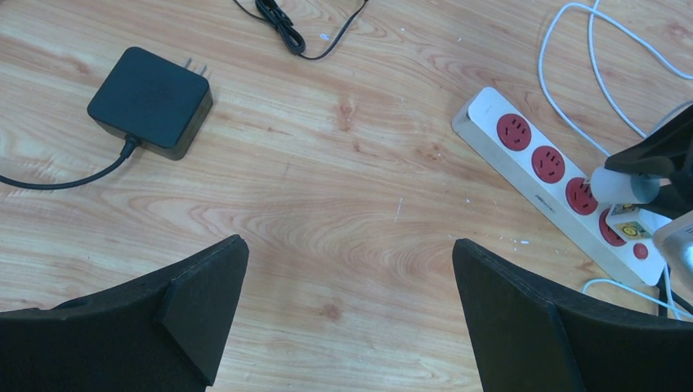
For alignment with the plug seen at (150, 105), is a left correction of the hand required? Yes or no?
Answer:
Yes.
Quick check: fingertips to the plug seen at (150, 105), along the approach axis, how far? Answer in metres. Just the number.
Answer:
0.124
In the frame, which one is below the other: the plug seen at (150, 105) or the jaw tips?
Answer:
The jaw tips.
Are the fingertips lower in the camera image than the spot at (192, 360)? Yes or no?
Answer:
No.
